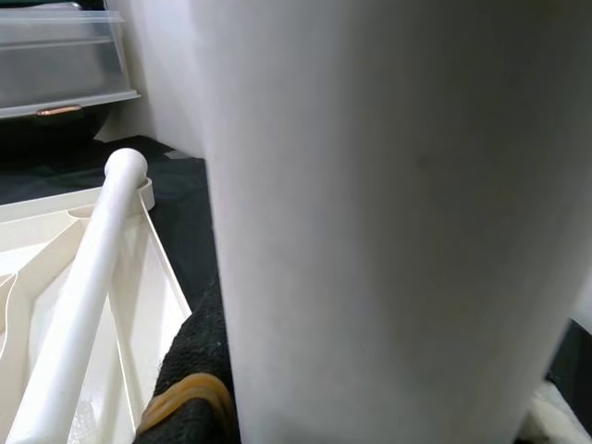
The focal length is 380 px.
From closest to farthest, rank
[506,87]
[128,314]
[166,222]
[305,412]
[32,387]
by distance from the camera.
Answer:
[506,87], [305,412], [32,387], [128,314], [166,222]

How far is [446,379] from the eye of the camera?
0.185ft

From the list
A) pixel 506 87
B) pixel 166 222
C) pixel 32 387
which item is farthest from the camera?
pixel 166 222

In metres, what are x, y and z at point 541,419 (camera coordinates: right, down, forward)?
(0.041, 0.033, 0.062)

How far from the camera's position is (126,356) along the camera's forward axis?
23.6cm

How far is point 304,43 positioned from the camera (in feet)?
0.139

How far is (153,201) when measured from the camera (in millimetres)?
441

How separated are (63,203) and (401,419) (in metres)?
0.438

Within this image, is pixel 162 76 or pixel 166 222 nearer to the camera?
pixel 166 222

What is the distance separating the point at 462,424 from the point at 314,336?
29 mm

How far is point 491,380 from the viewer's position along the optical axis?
0.057m

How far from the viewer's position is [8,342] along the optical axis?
0.230 meters

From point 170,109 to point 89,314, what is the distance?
1.603 feet

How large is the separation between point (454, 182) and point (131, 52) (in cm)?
73.2

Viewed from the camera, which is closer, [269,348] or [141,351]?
[269,348]

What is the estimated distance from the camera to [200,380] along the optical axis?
0.215ft

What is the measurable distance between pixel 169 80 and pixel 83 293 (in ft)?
1.542

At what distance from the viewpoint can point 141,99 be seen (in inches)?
26.85

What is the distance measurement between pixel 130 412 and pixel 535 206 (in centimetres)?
22.6

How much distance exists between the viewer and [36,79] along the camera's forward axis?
61.6 centimetres

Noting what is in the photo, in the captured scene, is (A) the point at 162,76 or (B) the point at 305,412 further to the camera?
(A) the point at 162,76

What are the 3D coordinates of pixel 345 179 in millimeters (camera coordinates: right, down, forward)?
(6, -5, 46)

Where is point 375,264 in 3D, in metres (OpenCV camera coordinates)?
(0.011, 0.006, 0.050)
